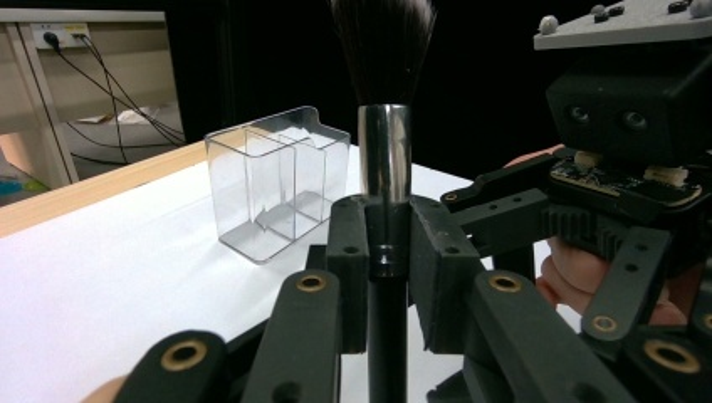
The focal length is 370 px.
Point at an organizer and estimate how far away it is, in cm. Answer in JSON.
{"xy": [277, 157], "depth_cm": 27.9}
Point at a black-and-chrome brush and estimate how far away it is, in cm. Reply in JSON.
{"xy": [383, 27], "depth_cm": 7.9}
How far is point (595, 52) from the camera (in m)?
0.126
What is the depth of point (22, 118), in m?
1.293
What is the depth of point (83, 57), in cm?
135.4
